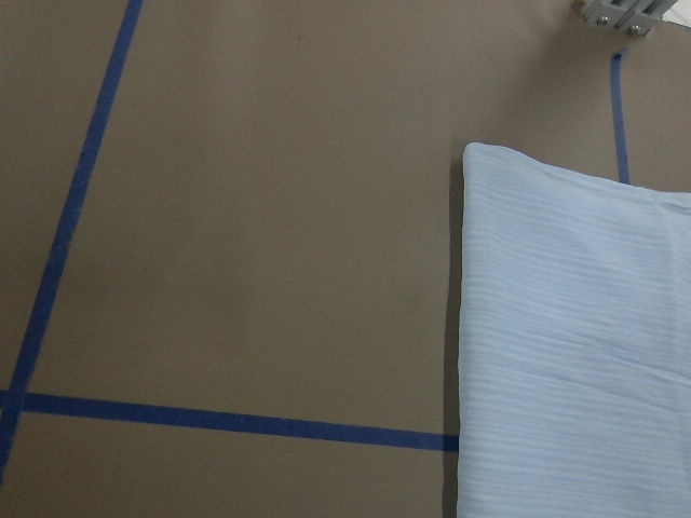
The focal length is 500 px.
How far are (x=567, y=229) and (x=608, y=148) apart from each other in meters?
0.091

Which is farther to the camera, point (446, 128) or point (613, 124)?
point (613, 124)

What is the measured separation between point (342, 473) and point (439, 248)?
160mm

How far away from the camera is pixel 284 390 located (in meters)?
0.300

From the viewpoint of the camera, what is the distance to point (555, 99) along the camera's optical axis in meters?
0.419

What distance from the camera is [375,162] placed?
363 mm

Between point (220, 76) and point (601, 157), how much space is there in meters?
0.305

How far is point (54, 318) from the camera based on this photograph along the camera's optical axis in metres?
0.285

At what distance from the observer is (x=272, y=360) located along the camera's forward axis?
11.95 inches

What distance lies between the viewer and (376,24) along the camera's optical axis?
40.4 cm

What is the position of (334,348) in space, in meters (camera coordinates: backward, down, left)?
(-0.314, 0.054, 0.007)

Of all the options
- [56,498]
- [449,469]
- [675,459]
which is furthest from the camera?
[675,459]

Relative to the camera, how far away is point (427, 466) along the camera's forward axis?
30.4 cm

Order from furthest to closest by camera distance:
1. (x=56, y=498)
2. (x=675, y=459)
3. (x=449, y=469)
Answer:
(x=675, y=459), (x=449, y=469), (x=56, y=498)

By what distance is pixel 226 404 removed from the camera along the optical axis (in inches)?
11.43

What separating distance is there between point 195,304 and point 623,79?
410 mm

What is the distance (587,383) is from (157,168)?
32.2 centimetres

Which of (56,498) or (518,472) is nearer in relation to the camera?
(56,498)

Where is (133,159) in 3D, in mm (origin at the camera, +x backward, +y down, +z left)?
(-325, -67, 138)

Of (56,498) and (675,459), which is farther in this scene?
(675,459)

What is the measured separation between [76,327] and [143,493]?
0.099 meters

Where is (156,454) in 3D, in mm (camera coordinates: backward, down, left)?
(-274, 105, 104)

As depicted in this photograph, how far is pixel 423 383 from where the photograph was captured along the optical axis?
319 mm
